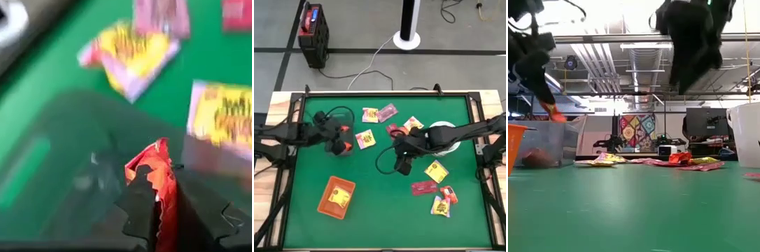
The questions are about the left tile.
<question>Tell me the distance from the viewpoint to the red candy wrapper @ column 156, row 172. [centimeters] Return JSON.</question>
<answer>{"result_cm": 9.8}</answer>
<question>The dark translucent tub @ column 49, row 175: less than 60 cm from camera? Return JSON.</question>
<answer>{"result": true}</answer>
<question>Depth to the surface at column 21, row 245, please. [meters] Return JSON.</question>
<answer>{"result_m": 0.036}</answer>
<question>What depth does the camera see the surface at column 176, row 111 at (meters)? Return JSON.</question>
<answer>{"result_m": 0.269}</answer>
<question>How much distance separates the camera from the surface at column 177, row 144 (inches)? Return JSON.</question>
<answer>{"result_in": 10.0}</answer>
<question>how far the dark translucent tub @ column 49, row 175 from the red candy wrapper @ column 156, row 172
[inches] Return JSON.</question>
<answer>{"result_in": 7.6}</answer>
